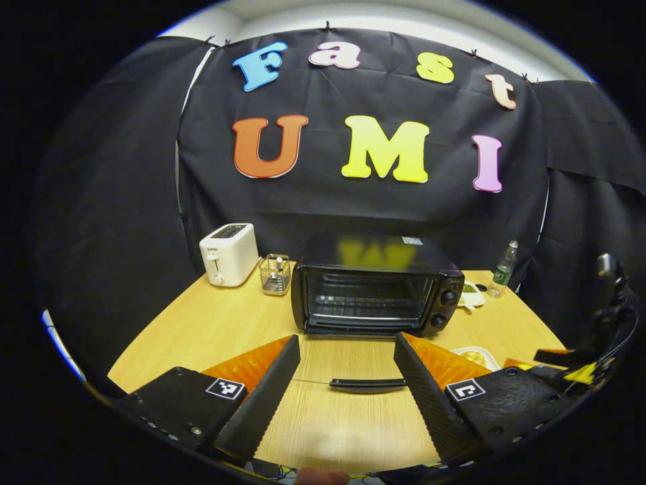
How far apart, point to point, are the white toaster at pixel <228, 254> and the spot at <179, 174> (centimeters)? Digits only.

52.6

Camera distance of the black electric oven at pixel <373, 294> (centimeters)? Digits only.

48.1

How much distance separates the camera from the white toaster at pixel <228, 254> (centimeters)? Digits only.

54.9

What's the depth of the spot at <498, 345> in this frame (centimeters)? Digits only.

30.9

